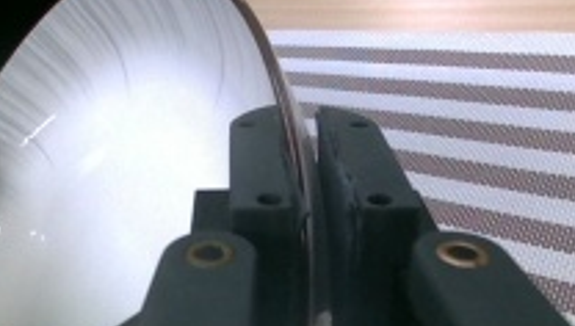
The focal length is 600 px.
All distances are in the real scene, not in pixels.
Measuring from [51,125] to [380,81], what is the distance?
18.5cm

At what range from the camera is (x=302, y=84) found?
354 millimetres

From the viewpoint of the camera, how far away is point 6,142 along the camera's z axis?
207 mm

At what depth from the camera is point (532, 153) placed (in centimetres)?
26.0

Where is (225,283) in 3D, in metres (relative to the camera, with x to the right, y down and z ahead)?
(-0.007, 0.013, 0.065)

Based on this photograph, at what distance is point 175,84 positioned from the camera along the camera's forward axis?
178 mm

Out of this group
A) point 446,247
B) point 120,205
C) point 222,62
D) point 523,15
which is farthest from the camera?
point 523,15

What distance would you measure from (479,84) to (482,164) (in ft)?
0.161

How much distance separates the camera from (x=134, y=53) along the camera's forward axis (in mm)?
184

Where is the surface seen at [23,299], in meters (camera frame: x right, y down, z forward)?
(-0.090, 0.046, 0.201)

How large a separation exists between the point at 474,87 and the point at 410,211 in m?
0.235

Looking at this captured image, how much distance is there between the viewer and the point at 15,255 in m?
0.206

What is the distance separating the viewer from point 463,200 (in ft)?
0.853

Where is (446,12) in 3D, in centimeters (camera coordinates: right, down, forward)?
(8.9, -8.6, 34.1)

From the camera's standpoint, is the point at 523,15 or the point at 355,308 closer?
the point at 355,308

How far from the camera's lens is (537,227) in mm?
239

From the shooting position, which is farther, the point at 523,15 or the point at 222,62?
the point at 523,15

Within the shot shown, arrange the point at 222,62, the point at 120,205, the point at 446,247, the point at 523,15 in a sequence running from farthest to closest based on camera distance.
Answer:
1. the point at 523,15
2. the point at 120,205
3. the point at 222,62
4. the point at 446,247

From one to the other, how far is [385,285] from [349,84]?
0.262 m

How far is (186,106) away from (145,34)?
0.026 meters

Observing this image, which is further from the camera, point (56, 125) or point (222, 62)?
point (56, 125)

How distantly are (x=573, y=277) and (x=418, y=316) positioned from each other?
0.576ft

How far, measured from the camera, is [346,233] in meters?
0.083
